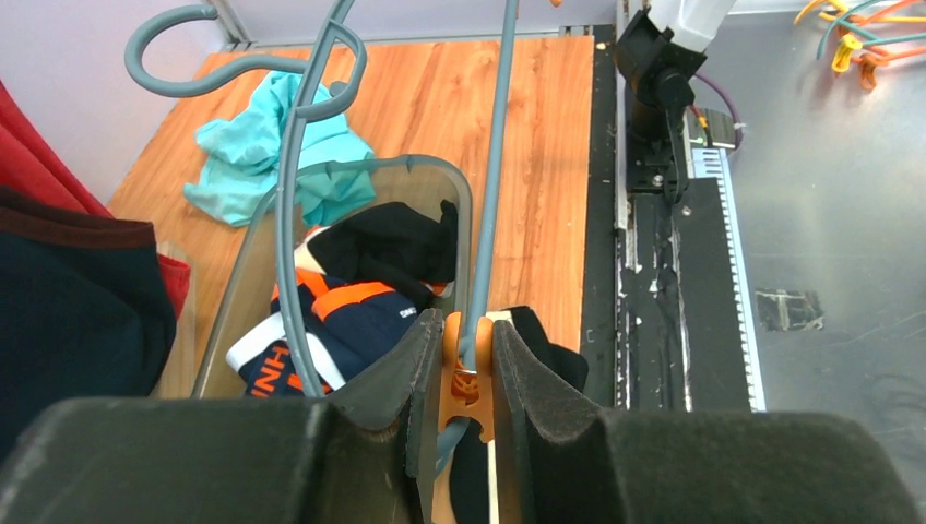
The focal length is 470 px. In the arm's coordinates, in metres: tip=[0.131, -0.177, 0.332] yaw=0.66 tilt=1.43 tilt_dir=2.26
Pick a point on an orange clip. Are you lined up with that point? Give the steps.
Orange clip: pixel (464, 384)
Going straight down, the gripper lands at: (537, 476)
Error right in the picture ≈ 0.000 m
Error up in the picture ≈ -0.020 m (measured in the arm's xy plane; from this camera angle, the point appears above the landing spot)
Picture right, in the arm's axes = (cos(yaw), sin(yaw)) = (cos(0.66), sin(0.66)) = (0.790, 0.613)
Picture up, in the arm's axes = (-sin(yaw), cos(yaw)) = (-0.613, 0.790)
Move = error right × picture right + error up × picture up = 0.000 × (0.790, 0.613) + (-0.020) × (-0.613, 0.790) = (0.012, -0.016) m
Goal = tip + move = (0.131, -0.177) + (0.012, -0.016) = (0.143, -0.193) m
Distance to move = √(0.012² + (-0.016)²) = 0.02000 m
Lined up (within 0.02 m)? 0.02000 ≥ 0.02, so no
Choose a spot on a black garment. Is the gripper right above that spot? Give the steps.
Black garment: pixel (87, 324)
Going straight down, the gripper lands at: (537, 476)
Error right in the picture ≈ -0.373 m
Error up in the picture ≈ 0.100 m
Picture right, in the arm's axes = (cos(yaw), sin(yaw)) = (cos(0.66), sin(0.66)) = (0.790, 0.613)
Picture up, in the arm's axes = (-sin(yaw), cos(yaw)) = (-0.613, 0.790)
Move = error right × picture right + error up × picture up = -0.373 × (0.790, 0.613) + 0.100 × (-0.613, 0.790) = (-0.356, -0.150) m
Goal = tip + move = (0.131, -0.177) + (-0.356, -0.150) = (-0.225, -0.327) m
Distance to move = √((-0.356)² + (-0.150)²) = 0.386 m
Lined up (within 0.02 m)? 0.386 ≥ 0.02, so no
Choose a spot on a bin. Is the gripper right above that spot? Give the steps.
Bin: pixel (416, 179)
Going straight down, the gripper lands at: (537, 476)
Error right in the picture ≈ -0.119 m
Error up in the picture ≈ 0.309 m
Picture right, in the arm's axes = (cos(yaw), sin(yaw)) = (cos(0.66), sin(0.66)) = (0.790, 0.613)
Picture up, in the arm's axes = (-sin(yaw), cos(yaw)) = (-0.613, 0.790)
Move = error right × picture right + error up × picture up = -0.119 × (0.790, 0.613) + 0.309 × (-0.613, 0.790) = (-0.283, 0.171) m
Goal = tip + move = (0.131, -0.177) + (-0.283, 0.171) = (-0.152, -0.006) m
Distance to move = √((-0.283)² + 0.171²) = 0.331 m
Lined up (within 0.02 m)? 0.331 ≥ 0.02, so no
